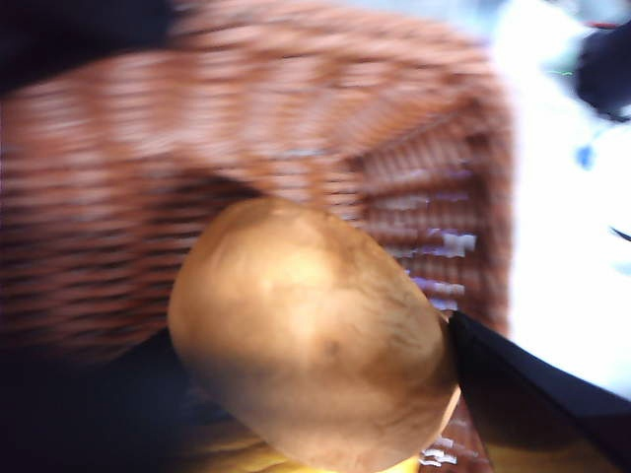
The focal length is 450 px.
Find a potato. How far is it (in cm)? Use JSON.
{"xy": [303, 329], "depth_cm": 10.1}
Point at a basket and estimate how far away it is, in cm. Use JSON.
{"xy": [371, 117], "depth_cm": 18.5}
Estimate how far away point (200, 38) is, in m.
0.13
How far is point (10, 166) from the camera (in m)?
0.15
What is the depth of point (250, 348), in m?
0.10
